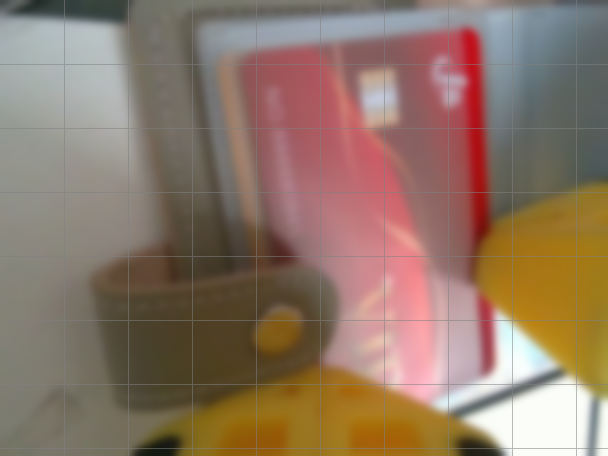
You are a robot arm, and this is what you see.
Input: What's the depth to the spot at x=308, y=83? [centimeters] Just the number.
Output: 8
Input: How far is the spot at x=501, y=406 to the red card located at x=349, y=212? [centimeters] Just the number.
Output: 9
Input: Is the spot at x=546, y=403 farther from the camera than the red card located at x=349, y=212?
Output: yes
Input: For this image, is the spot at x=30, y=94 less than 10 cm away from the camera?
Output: yes
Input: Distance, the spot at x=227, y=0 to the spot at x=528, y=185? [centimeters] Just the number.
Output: 8
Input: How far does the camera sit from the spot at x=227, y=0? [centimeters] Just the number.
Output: 8
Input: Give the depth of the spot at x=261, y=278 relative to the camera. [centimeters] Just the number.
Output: 7
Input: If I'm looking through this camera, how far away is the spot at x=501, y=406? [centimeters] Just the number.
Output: 13
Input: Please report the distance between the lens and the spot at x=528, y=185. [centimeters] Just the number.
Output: 11
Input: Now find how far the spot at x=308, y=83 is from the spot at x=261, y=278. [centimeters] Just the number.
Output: 4
